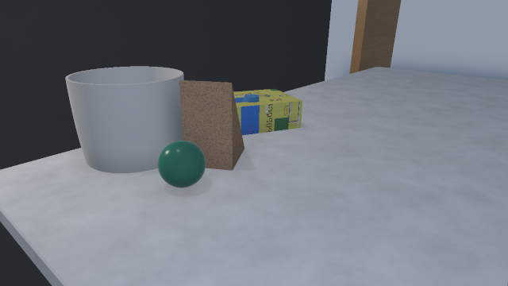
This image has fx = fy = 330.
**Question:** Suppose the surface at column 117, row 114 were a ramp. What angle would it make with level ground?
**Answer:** ~89 deg

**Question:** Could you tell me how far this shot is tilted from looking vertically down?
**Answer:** ~69 deg

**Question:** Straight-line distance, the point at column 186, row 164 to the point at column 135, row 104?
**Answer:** ~121 mm

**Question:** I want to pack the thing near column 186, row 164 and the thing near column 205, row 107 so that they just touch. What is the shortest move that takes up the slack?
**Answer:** ~27 mm

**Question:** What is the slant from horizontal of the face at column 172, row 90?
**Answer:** ~90 deg

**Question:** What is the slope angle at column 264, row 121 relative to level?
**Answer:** ~90 deg

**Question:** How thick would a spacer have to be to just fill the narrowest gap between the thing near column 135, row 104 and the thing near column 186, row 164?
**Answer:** ~38 mm

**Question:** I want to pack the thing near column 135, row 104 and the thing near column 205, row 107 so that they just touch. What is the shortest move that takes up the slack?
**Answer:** ~15 mm

